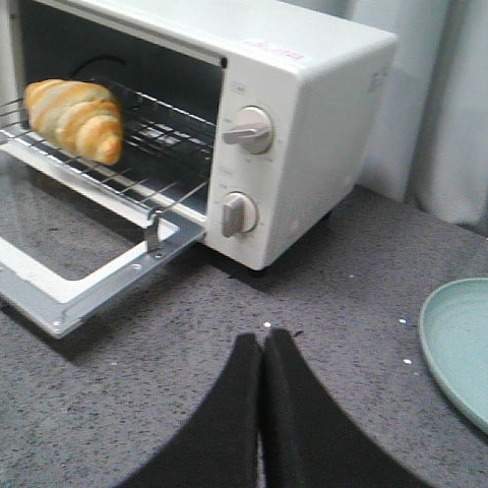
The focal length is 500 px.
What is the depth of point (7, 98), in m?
0.54
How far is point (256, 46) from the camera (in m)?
0.39
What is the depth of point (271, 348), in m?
0.10
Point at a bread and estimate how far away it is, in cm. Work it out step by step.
Pixel: (74, 114)
Edge pixels: (28, 116), (121, 125)
Apparent span = √((121 − 28)² + (125 − 116)²) = 93 px
Real span ≈ 9.0 cm
Distance from the camera = focal length × real span ÷ apparent span = 500 × 9.0 ÷ 93 = 48.4 cm
